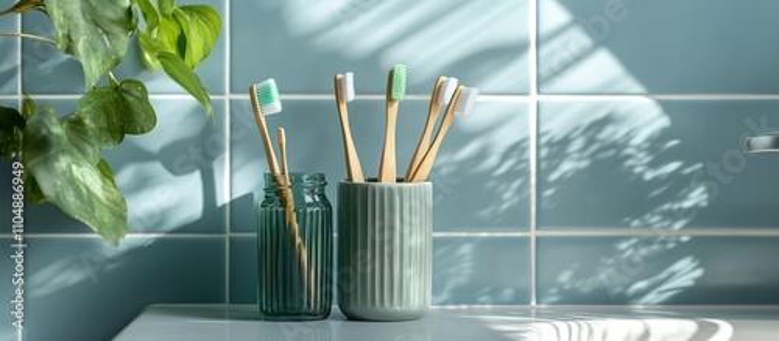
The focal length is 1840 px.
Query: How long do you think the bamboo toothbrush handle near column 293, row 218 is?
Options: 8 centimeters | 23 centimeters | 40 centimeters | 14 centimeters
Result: 14 centimeters
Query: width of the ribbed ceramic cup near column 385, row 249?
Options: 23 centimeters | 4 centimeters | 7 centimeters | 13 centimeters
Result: 7 centimeters
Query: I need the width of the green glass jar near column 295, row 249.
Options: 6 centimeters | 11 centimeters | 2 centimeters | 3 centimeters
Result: 6 centimeters
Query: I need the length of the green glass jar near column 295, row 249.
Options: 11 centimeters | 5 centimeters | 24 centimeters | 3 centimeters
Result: 11 centimeters
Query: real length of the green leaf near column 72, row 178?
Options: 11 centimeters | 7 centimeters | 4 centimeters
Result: 11 centimeters
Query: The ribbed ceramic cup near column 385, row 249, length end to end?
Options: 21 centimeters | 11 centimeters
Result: 11 centimeters
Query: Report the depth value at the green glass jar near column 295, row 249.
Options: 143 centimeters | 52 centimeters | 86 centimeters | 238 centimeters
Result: 143 centimeters
